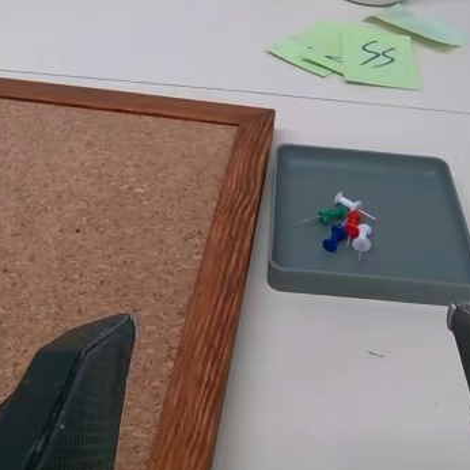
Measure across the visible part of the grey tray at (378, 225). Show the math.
Real size: about 8.9 cm
Edges: (272, 216), (468, 234)
Apparent size = sqrt((468 - 272)^2 + (234 - 216)^2) = 197 px
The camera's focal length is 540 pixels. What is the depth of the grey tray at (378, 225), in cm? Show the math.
Depth = focal length * real size / apparent size = 540 * 8.9 / 197 = 24.4 cm
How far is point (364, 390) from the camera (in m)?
0.188
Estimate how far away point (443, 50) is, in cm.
39.5
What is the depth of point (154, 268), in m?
0.209
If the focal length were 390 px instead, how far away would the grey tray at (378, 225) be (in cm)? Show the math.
Depth = focal length * real size / apparent size = 390 * 8.9 / 197 = 17.6 cm
